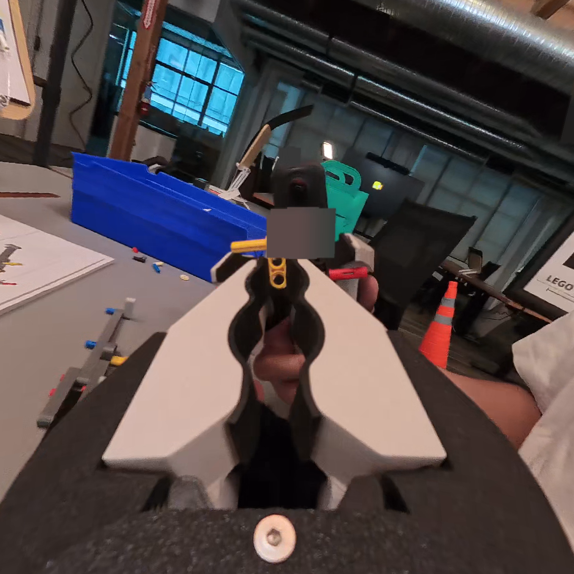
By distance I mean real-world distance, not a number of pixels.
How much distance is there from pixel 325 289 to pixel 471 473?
66 millimetres

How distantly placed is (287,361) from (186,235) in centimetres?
33.5

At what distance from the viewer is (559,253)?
629mm

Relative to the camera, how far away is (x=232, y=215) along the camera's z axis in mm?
694

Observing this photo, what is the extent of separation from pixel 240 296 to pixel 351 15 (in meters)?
5.65

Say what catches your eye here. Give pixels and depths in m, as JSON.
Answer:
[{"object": "long grey beam assembly", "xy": [94, 361], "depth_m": 0.257}, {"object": "yellow axle", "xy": [248, 245], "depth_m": 0.147}, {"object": "yellow connector", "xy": [277, 274], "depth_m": 0.135}, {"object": "blue bin", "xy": [155, 212], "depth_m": 0.502}]

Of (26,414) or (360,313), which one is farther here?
(26,414)

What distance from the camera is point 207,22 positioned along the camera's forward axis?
5.00 m

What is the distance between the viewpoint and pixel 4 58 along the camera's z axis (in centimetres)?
44.5

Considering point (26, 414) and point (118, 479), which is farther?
point (26, 414)

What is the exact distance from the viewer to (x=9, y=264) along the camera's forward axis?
0.34 meters

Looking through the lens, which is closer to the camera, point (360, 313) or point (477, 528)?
point (477, 528)

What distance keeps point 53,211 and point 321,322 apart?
1.944ft

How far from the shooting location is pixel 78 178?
50.3cm

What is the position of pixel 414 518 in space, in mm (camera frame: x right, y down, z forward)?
(20, 36, 51)

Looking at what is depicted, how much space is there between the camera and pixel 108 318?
33.1cm

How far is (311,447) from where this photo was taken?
0.07 meters

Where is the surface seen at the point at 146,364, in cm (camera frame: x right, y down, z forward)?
(-3.5, 2.0, 8.4)
